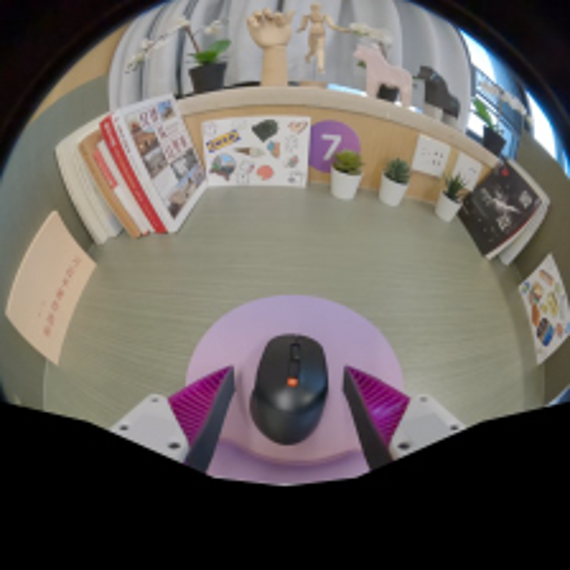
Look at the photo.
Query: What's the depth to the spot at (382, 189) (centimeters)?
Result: 39.4 cm
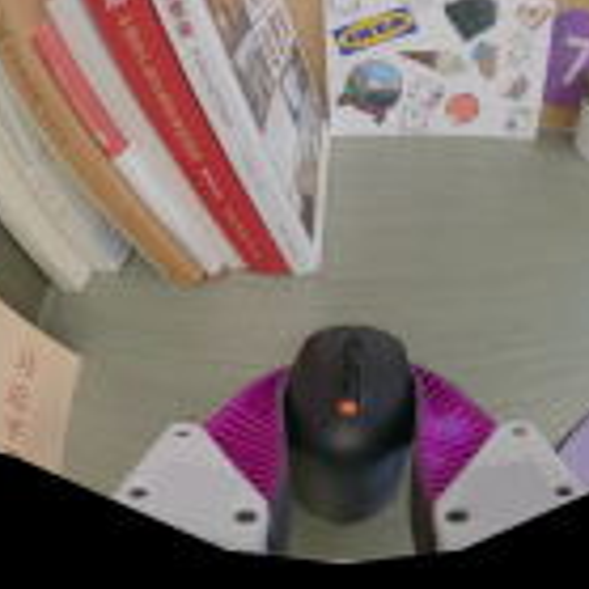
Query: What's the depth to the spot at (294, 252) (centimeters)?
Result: 22.8 cm
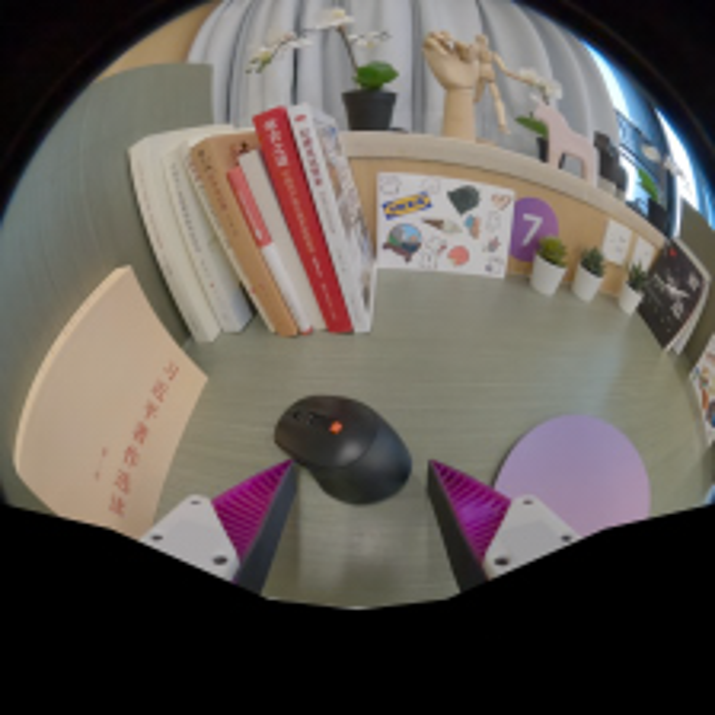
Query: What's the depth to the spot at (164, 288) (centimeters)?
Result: 25.7 cm
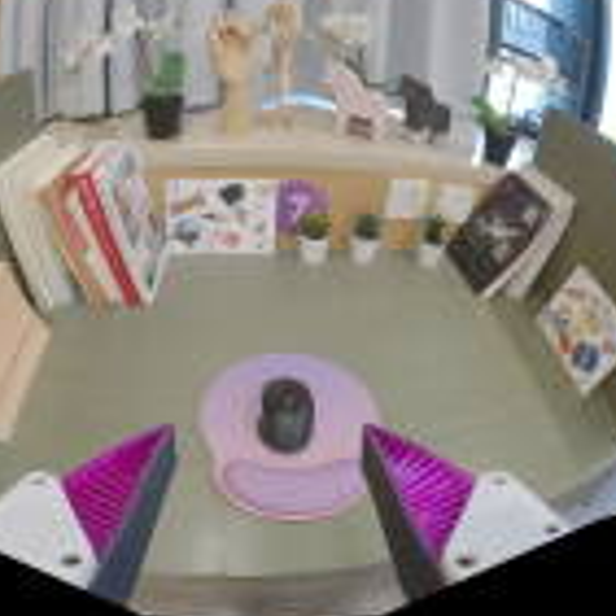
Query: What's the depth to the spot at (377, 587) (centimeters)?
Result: 91.1 cm
